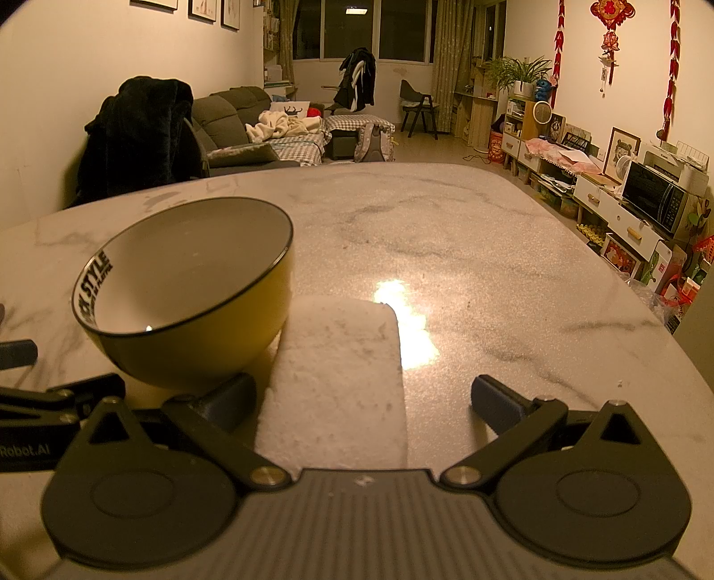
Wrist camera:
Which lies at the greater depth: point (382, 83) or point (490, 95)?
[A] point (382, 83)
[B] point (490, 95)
[A]
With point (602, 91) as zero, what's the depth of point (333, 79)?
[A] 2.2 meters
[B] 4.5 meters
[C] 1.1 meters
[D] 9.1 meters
[A]
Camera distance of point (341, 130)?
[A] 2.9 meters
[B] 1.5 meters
[A]
